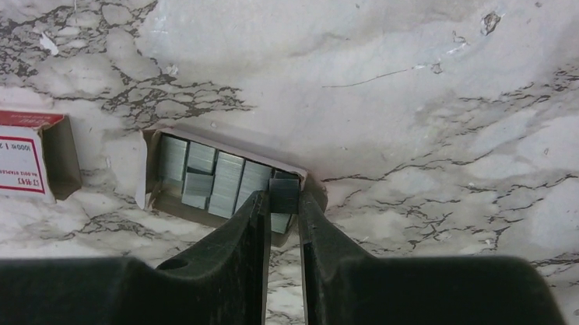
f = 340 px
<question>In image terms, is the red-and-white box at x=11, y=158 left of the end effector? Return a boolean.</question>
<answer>true</answer>
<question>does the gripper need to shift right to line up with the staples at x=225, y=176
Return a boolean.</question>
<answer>false</answer>
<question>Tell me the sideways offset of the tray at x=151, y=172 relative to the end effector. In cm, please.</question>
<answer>Roughly 6.4 centimetres to the left.</answer>
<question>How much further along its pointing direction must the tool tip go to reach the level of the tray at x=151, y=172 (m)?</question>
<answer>0.015 metres from the fingertips.</answer>
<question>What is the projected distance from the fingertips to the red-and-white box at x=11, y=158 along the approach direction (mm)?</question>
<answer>14 millimetres in the pointing direction.</answer>
